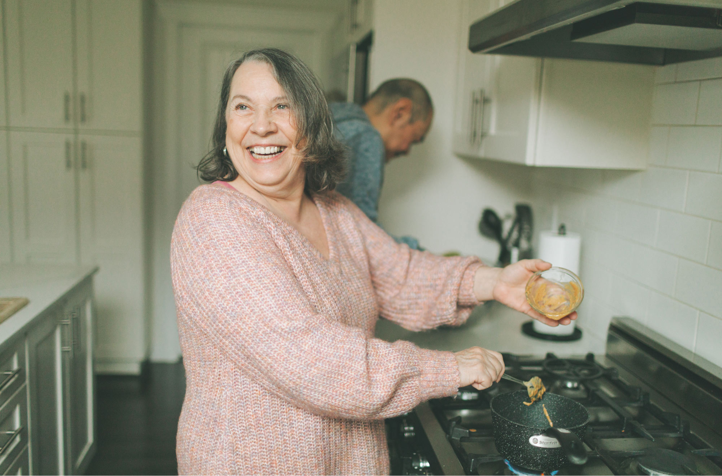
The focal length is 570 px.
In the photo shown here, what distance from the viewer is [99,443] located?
252cm

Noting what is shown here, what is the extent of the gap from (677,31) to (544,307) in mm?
554

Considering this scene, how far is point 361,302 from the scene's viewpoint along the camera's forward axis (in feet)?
3.65

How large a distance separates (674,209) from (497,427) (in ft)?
2.51

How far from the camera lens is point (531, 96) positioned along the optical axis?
58.7 inches

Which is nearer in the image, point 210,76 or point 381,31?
point 381,31

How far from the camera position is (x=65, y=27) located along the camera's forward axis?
9.26 ft

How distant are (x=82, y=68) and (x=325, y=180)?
2.25m

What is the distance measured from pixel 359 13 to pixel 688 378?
1960 millimetres

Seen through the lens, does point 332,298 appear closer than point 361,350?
No

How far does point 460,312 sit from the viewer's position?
1.28 metres

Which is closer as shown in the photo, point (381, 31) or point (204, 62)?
point (381, 31)

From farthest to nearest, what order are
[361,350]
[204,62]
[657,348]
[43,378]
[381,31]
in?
1. [204,62]
2. [381,31]
3. [43,378]
4. [657,348]
5. [361,350]

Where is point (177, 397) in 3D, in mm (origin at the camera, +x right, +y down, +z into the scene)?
(-960, 839, 2979)

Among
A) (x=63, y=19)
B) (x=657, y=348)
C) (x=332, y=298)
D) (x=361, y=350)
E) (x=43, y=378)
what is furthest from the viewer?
(x=63, y=19)

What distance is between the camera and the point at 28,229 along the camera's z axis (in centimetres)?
299

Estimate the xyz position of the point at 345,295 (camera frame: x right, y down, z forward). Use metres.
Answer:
(-0.03, 0.11, 1.07)

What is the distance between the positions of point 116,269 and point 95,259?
0.40 ft

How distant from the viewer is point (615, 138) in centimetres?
149

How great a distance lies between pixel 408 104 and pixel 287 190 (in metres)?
0.96

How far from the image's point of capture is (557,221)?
2068mm

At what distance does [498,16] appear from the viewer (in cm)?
113

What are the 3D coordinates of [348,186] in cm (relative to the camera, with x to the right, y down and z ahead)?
(-4, -15, 170)
